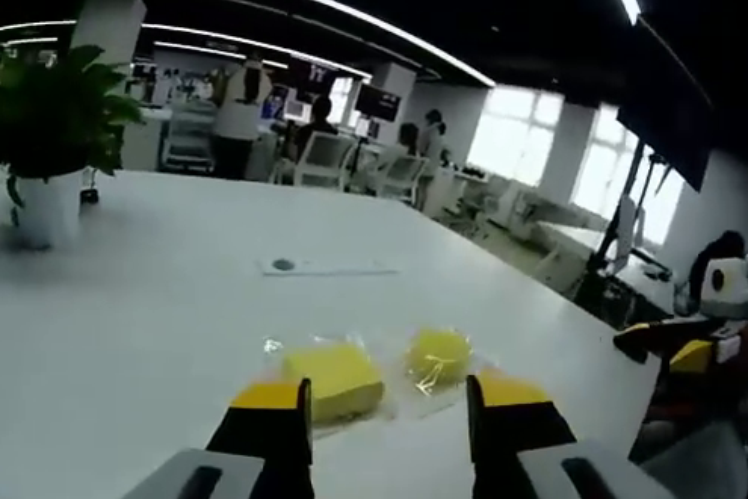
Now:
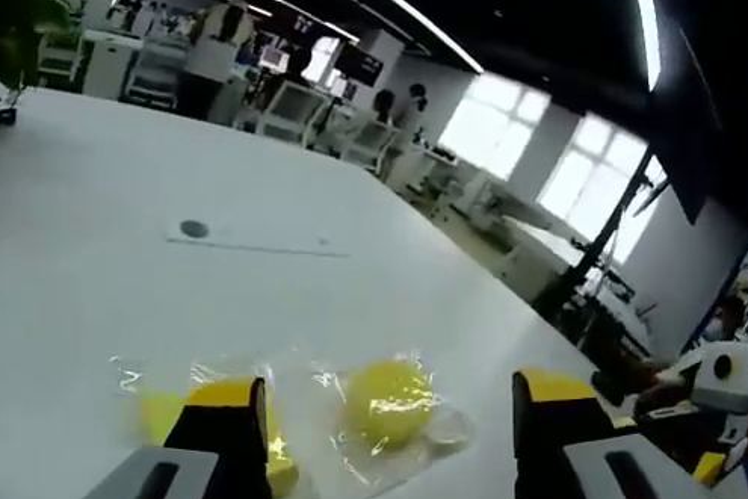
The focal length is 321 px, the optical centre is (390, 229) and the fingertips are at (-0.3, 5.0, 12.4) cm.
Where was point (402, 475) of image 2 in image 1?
[452, 400]
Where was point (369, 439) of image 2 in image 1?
[427, 373]
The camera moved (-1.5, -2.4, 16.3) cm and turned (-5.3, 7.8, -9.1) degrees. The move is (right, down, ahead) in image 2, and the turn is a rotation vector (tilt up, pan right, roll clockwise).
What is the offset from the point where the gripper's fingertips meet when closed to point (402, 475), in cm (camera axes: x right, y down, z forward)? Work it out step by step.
Same point in image 1: (452, 400)
Lens distortion: too large to triangulate
Depth by eye: about 21.0 cm
Right of the camera: about 1.0 cm
Down from the camera: about 20.5 cm
From the fingertips = (right, down, depth) - fingertips = (1.0, 20.5, 21.0) - (-0.3, 5.0, 12.4) = (1.3, 15.5, 8.6) cm
Is that point where the fingertips would close? no
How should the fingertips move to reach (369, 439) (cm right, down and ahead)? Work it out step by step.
Same point in image 1: (427, 373)
Lens distortion: too large to triangulate
Depth by eye: about 22.4 cm
Right of the camera: about -1.7 cm
Down from the camera: about 17.3 cm
From the fingertips = (right, down, depth) - fingertips = (-1.7, 17.3, 22.4) - (-0.3, 5.0, 12.4) = (-1.4, 12.3, 10.0) cm
Is that point where the fingertips would close? no
